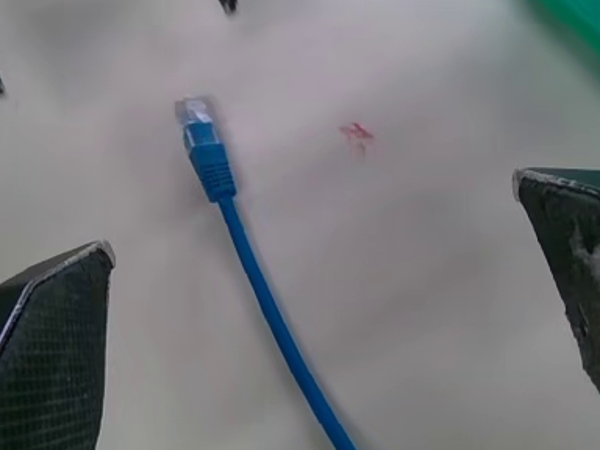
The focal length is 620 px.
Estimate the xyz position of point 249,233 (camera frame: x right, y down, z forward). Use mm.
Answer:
(-17, 3, 206)

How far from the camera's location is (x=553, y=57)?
0.783 ft

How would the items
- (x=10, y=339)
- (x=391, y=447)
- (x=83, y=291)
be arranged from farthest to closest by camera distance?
(x=391, y=447) > (x=83, y=291) > (x=10, y=339)

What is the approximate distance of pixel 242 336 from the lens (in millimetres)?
195

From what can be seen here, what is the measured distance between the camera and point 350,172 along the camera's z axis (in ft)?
0.701

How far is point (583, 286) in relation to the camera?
0.086 meters

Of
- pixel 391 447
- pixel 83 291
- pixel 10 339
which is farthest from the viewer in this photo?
pixel 391 447

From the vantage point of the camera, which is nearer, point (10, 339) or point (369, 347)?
point (10, 339)

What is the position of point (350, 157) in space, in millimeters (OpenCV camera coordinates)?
(18, -24, 217)

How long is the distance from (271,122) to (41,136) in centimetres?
8.8

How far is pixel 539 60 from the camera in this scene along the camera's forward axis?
0.238m

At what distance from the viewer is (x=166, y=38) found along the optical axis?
0.241 m

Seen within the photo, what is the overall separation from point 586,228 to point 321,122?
147 mm

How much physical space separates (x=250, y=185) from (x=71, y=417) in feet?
0.459

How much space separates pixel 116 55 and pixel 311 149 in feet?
0.297

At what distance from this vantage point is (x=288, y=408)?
0.609 feet

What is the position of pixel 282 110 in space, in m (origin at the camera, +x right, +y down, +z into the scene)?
(-0.007, -0.042, 0.224)

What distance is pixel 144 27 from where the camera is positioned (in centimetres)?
24.4

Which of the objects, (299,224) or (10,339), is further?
(299,224)

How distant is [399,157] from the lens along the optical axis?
0.713 feet

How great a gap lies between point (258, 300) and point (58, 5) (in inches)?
6.15

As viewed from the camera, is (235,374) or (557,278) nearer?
(557,278)
